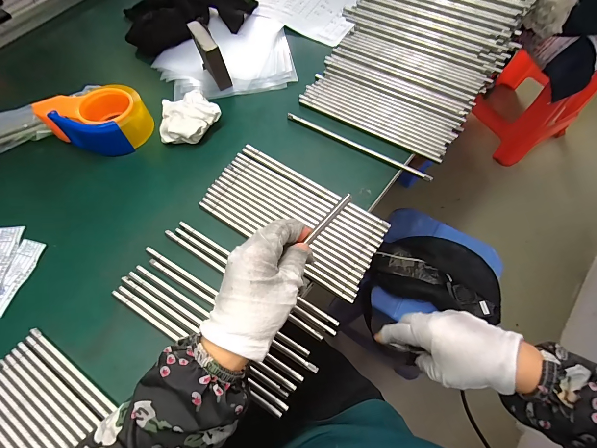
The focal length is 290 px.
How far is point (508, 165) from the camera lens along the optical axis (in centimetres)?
121.7

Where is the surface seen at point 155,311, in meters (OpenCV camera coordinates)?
(-0.171, 0.105, 0.351)

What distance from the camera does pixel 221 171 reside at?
436mm

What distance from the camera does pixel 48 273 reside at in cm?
38.0

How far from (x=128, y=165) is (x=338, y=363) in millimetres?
454

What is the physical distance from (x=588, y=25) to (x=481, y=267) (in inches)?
34.53

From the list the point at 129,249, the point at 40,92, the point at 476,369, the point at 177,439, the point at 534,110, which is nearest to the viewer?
the point at 177,439

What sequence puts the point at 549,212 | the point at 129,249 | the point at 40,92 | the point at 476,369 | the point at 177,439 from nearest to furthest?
the point at 177,439 < the point at 476,369 < the point at 129,249 < the point at 40,92 < the point at 549,212

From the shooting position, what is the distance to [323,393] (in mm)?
438

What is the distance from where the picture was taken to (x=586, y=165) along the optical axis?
1.20 metres

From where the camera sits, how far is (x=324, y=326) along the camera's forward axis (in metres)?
0.33

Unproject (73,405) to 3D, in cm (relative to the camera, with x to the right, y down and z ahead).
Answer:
(-23.9, 19.3, 31.3)

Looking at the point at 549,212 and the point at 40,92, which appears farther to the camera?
the point at 549,212

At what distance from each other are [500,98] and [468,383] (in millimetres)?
1571

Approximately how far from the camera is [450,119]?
0.45 metres

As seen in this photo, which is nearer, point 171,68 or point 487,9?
point 487,9

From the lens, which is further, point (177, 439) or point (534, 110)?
point (534, 110)

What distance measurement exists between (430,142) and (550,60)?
0.83 m

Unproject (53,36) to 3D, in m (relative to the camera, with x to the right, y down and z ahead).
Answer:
(-0.529, -0.404, 0.634)

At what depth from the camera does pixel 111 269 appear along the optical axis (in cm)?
37.3

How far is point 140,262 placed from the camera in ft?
1.24

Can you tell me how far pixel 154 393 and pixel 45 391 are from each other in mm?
219

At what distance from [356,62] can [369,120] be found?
0.12 meters
